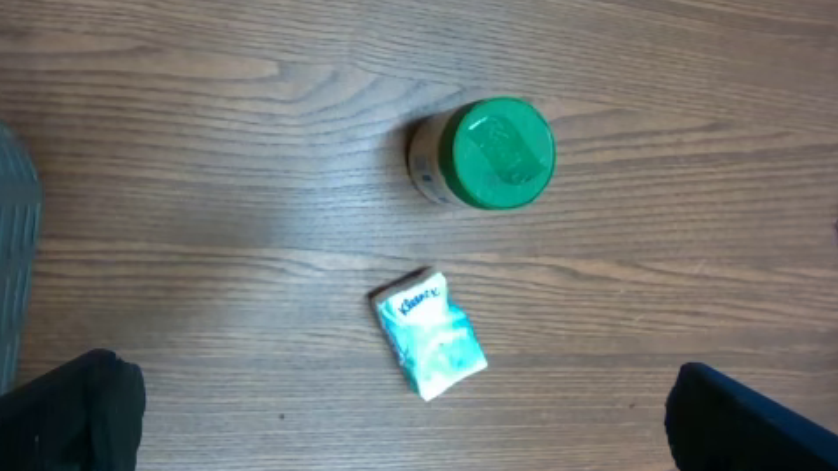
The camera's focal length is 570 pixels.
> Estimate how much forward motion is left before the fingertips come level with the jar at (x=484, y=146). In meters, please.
around 0.227 meters
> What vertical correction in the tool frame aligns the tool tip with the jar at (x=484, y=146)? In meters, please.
0.050 meters down
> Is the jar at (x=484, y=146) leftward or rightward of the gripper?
right
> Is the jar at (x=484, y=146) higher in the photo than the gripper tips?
yes
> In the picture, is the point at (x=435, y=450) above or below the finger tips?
below
